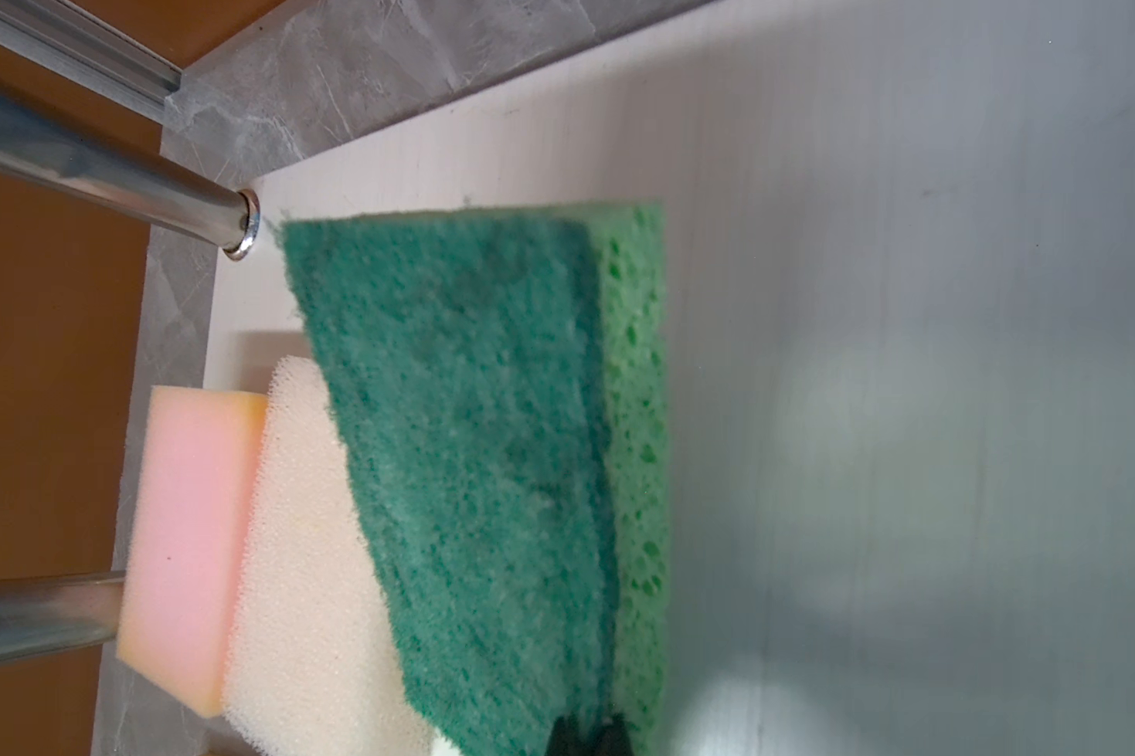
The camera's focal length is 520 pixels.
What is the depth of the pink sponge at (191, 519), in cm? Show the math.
Physical span ~ 9.9 cm
Endpoints: (166, 690), (210, 392)
Span in pixels = sqrt((210 - 166)**2 + (690 - 392)**2) = 301 px
Distance = focal length * physical span / span in pixels = 520 * 9.9 / 301 = 17.1 cm
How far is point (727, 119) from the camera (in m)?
0.12
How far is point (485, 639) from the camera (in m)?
0.11
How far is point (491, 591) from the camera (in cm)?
10.0
